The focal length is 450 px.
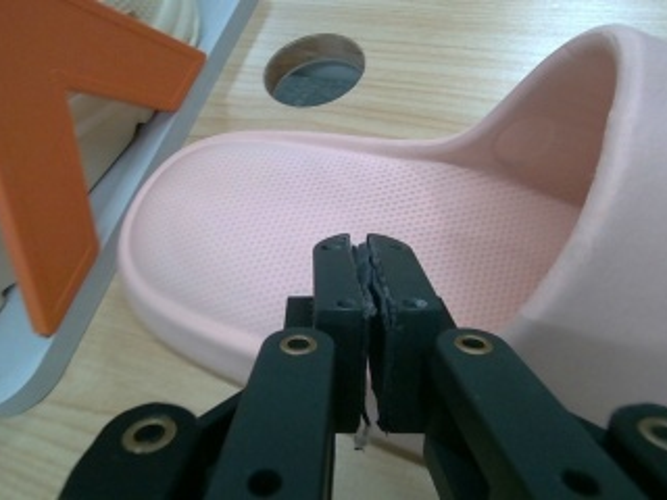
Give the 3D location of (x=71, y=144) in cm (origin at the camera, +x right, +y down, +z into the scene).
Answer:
(-9.1, -3.7, 15.4)

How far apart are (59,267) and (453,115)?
16.4 centimetres

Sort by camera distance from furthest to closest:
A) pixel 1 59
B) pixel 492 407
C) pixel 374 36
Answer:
pixel 374 36 > pixel 1 59 > pixel 492 407

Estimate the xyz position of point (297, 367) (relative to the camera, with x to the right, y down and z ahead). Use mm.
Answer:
(-5, 17, 66)

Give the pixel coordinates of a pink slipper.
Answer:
(380, 228)

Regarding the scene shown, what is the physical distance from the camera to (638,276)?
92mm

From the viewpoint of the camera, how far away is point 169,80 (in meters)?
0.20

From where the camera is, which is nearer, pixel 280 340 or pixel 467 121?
pixel 280 340

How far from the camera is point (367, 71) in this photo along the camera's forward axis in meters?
0.21

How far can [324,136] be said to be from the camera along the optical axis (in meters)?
0.17

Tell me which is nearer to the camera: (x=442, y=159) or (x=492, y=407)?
(x=492, y=407)

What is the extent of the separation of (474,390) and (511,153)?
0.11 metres

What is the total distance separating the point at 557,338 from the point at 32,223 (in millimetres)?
153

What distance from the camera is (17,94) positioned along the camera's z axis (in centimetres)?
13.3

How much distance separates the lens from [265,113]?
0.695ft

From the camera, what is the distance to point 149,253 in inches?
5.86

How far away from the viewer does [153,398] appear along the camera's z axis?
0.513 ft
